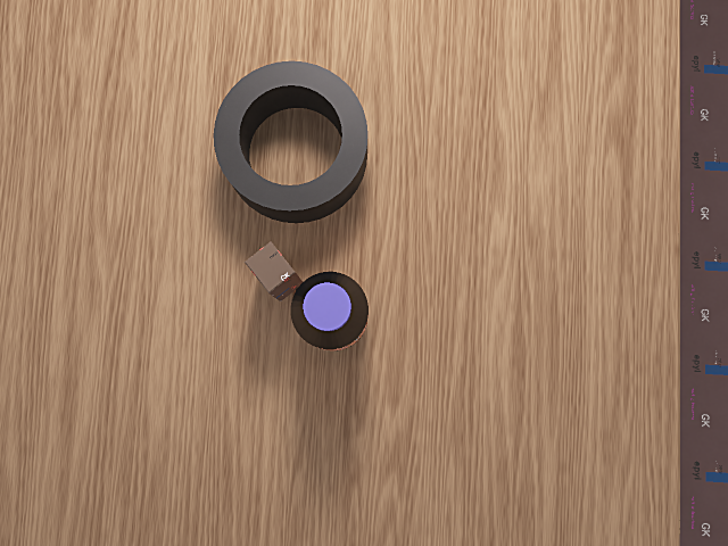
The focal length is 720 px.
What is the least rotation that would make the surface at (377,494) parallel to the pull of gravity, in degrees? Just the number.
90
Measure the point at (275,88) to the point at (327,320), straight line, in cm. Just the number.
19.1
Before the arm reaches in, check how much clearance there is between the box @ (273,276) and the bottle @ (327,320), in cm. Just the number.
0.9
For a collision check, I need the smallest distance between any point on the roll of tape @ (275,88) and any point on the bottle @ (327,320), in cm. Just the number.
5.1
